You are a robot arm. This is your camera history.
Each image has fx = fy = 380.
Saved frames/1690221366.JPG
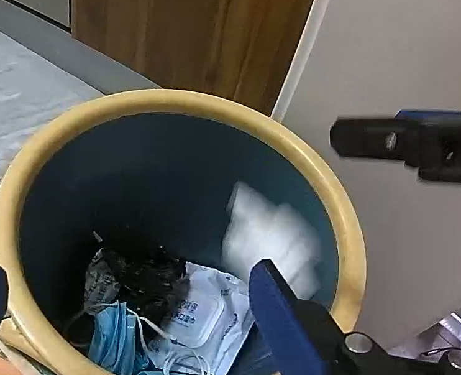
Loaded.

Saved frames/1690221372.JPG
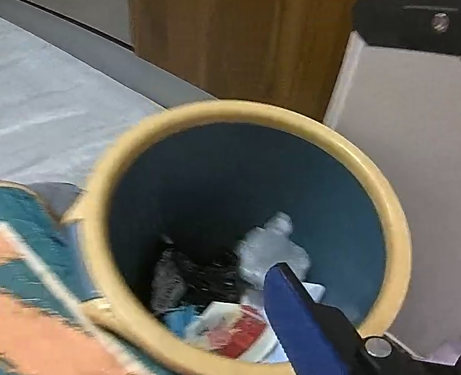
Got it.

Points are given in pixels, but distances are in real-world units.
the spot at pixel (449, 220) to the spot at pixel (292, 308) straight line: 34.5 cm.
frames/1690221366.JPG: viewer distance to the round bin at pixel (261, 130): 32.8 cm.
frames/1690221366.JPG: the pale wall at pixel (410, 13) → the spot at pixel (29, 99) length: 64.6 cm.
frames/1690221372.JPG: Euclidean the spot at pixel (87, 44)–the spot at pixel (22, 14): 31.9 cm.
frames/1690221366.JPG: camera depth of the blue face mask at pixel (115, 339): 34.2 cm.
